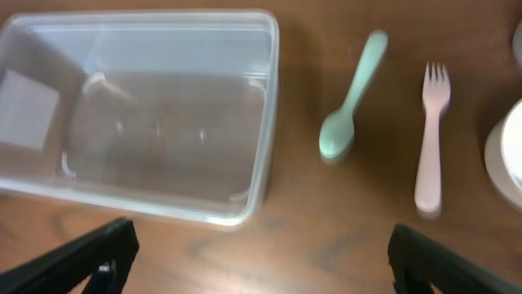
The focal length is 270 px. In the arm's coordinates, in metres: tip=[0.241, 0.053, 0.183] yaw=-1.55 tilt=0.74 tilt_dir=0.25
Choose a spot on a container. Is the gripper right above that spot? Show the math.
Container: at (139, 90)
Going straight down, the gripper lands at: (296, 230)
Error right in the picture ≈ -0.205 m
Error up in the picture ≈ 0.180 m
Picture right, in the arm's axes = (cos(yaw), sin(yaw)) = (cos(-1.55), sin(-1.55)) = (0.021, -1.000)
Picture up, in the arm's axes = (-sin(yaw), cos(yaw)) = (1.000, 0.021)
Move = error right * picture right + error up * picture up = -0.205 * (0.021, -1.000) + 0.180 * (1.000, 0.021) = (0.176, 0.209) m
New position = tip + move = (0.241, 0.053) + (0.176, 0.209) = (0.417, 0.262) m
Length of the move = sqrt(0.176^2 + 0.209^2) = 0.273 m
Lined up (within 0.02 m)? 0.273 >= 0.02, so no
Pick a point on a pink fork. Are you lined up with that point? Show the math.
Pink fork: at (435, 90)
Going straight down, the gripper lands at: (296, 230)
Error right in the picture ≈ 0.152 m
Error up in the picture ≈ 0.143 m
Picture right, in the arm's axes = (cos(yaw), sin(yaw)) = (cos(-1.55), sin(-1.55)) = (0.021, -1.000)
Picture up, in the arm's axes = (-sin(yaw), cos(yaw)) = (1.000, 0.021)
Move = error right * picture right + error up * picture up = 0.152 * (0.021, -1.000) + 0.143 * (1.000, 0.021) = (0.146, -0.149) m
New position = tip + move = (0.241, 0.053) + (0.146, -0.149) = (0.387, -0.096) m
Length of the move = sqrt(0.146^2 + (-0.149)^2) = 0.209 m
Lined up (within 0.02 m)? 0.209 >= 0.02, so no
